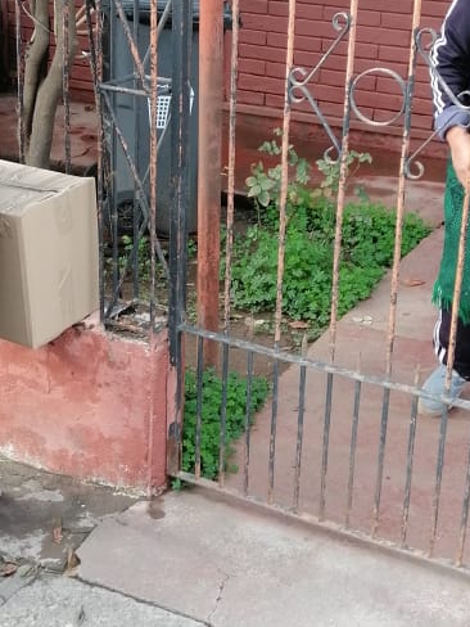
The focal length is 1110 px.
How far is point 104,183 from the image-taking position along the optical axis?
10.8ft

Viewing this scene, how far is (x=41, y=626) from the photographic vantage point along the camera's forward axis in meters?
2.82

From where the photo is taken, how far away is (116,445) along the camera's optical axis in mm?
3319

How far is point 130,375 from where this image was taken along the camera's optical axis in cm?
320

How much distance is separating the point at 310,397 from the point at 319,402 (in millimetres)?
57

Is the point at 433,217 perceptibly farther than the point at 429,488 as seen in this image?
Yes

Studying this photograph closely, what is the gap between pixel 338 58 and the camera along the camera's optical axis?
6.37 m

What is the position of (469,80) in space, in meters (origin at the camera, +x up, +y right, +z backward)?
(0.65, 0.66, -3.08)

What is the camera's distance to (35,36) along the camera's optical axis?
446 cm

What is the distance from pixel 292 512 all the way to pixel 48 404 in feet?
2.66

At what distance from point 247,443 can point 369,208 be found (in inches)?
87.8

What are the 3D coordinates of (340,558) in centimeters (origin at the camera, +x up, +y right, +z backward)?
(-66, 29, -307)

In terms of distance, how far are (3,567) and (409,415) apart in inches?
55.4

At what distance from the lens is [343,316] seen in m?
4.44

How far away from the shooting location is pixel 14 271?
2919mm

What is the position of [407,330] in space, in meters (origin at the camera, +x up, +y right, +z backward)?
(-0.06, 0.67, -4.33)

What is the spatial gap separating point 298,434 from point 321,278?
1.59 meters

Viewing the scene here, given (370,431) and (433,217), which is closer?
(370,431)

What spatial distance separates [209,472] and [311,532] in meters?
0.40

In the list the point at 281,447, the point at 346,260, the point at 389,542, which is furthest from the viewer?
the point at 346,260

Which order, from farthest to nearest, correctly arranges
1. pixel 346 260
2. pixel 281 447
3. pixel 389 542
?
pixel 346 260 → pixel 281 447 → pixel 389 542

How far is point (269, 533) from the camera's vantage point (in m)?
3.17
